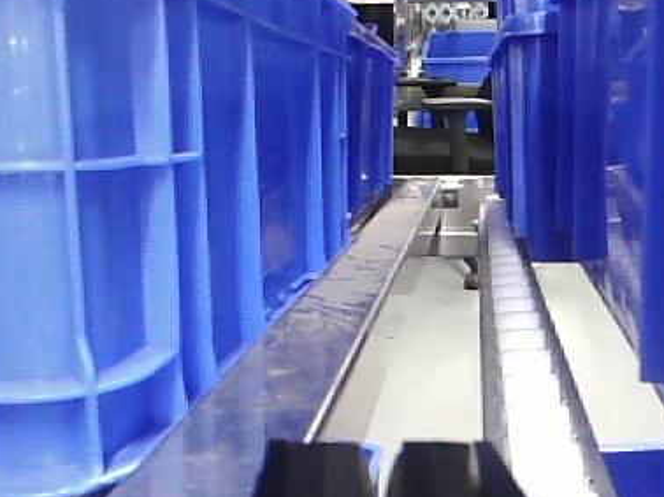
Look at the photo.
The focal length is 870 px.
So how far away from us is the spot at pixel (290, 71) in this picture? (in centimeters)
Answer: 42.5 cm
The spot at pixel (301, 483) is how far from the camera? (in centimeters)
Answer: 9.6 cm
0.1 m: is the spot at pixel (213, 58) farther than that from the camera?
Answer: yes
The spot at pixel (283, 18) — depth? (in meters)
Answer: 0.398 m
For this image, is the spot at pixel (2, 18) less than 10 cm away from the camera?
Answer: no
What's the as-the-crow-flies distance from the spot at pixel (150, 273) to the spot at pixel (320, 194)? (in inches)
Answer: 9.9 in
